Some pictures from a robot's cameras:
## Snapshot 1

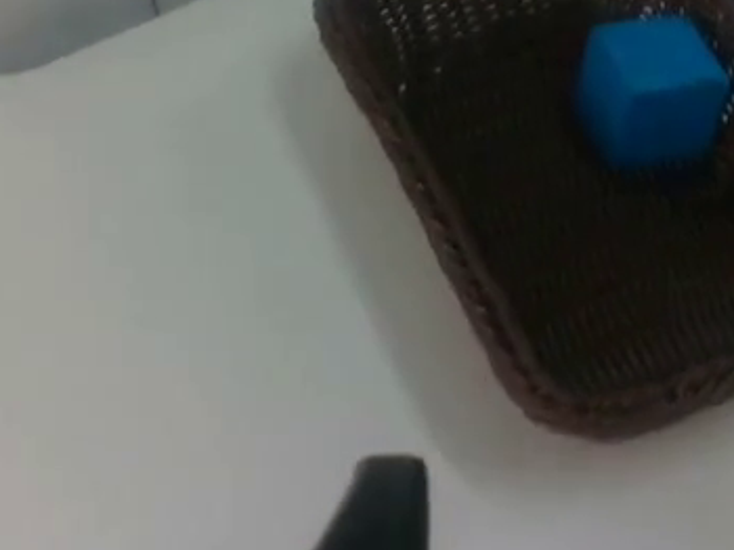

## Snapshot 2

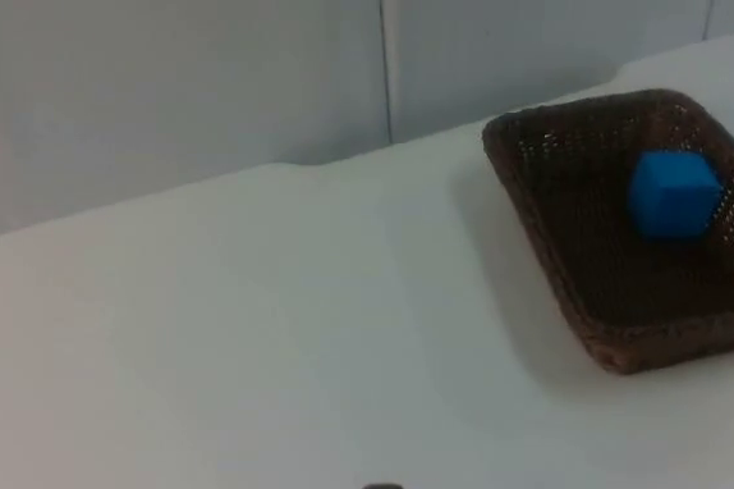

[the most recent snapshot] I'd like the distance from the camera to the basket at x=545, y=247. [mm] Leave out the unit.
558
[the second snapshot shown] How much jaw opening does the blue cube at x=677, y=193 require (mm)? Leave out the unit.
73
